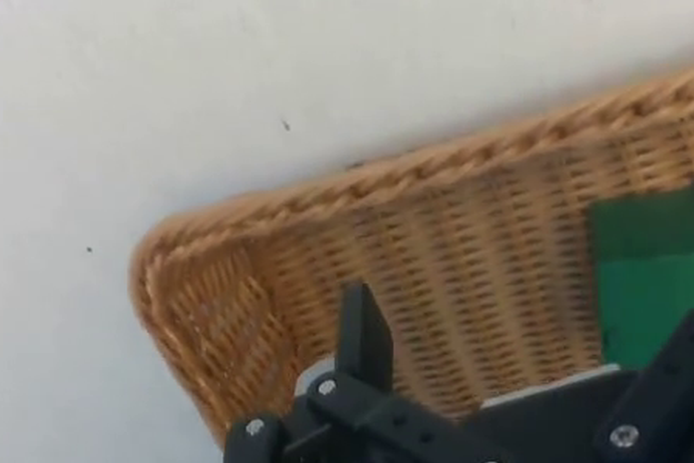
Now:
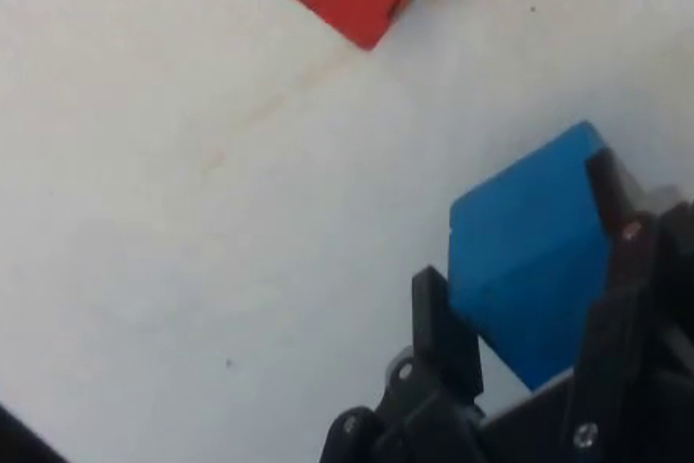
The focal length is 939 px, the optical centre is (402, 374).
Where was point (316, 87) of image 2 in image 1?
out of view
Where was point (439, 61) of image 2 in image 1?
out of view
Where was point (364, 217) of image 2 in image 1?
out of view
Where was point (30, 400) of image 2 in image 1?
out of view
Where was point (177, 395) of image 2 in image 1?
out of view
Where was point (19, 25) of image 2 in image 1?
out of view
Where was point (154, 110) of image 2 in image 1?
out of view
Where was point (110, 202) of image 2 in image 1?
out of view
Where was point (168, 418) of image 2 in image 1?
out of view
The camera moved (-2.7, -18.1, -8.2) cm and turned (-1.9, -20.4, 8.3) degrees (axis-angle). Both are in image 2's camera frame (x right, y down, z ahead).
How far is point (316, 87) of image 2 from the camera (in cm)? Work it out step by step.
In image 1: out of view, so can't triangulate
Estimated depth ≈ 35.9 cm
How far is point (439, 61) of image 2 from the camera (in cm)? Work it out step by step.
In image 1: out of view, so can't triangulate
Estimated depth ≈ 33.8 cm
